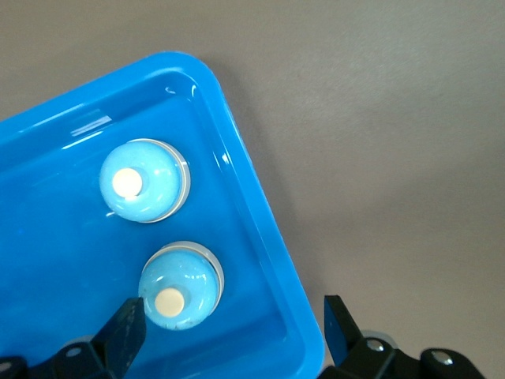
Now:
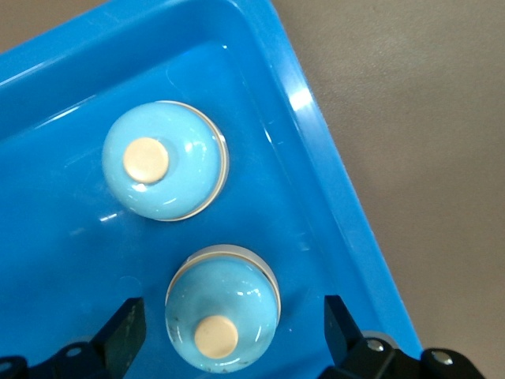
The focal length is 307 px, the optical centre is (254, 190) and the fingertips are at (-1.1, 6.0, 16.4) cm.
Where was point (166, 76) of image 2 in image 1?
[146, 120]
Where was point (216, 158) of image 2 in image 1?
[177, 179]
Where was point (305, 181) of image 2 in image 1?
[240, 198]
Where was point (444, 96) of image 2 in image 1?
[347, 141]
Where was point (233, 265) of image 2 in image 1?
[187, 256]
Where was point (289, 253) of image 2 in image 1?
[231, 249]
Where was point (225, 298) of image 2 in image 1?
[179, 277]
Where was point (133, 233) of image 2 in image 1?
[123, 229]
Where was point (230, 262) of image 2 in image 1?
[185, 253]
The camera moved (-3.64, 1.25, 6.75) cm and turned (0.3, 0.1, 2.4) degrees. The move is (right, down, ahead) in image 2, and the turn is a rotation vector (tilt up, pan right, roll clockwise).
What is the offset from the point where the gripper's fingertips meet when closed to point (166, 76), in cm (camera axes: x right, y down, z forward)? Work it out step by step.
In image 1: (146, 120)
Lens distortion: small
With the camera's turn undone = (146, 120) rotated by (-0.3, -0.1, -2.4) degrees = (143, 126)
Parallax in y = 126 - 76 = 50 px
Pixels from centre = 126 - 190 = -64 px
Depth = (focal length * move down - pixels from centre * move ahead) / parallax = (307 * 1.25 - (-64) * 6.75) / 50 = (383.75 - (-432)) / 50 = 815.75 / 50 = 16.3 cm
Right of the camera = (x - centre x) * depth / focal length = (166 - 254) * 16.3 / 307 = -4.7 cm
Down from the camera = (y - centre y) * depth / focal length = (76 - 190) * 16.3 / 307 = -6.1 cm
Offset = (right, down, depth) - fingertips = (-4.7, -6.1, 16.3) - (-1.1, 6.0, 16.4) = (-3.6, -12.1, -0.1) cm
Between the fingers? no
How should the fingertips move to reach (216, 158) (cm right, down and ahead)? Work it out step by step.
In image 1: (177, 179)
Lens distortion: small
With the camera's turn undone = (177, 179) rotated by (-0.3, -0.1, -2.4) degrees = (176, 184)
Parallax in x = 176 - 216 = -40 px
Pixels from centre = 176 - 254 = -78 px
Depth = (focal length * move right - pixels from centre * move ahead) / parallax = (307 * (-3.64) - (-78) * 6.75) / (-40) = (-1117.48 - (-526.5)) / (-40) = -590.98 / (-40) = 14.8 cm
Right of the camera = (x - centre x) * depth / focal length = (216 - 254) * 14.8 / 307 = -1.8 cm
Down from the camera = (y - centre y) * depth / focal length = (158 - 190) * 14.8 / 307 = -1.5 cm
Offset = (right, down, depth) - fingertips = (-1.8, -1.5, 14.8) - (-1.1, 6.0, 16.4) = (-0.7, -7.5, -1.6) cm
Between the fingers? no
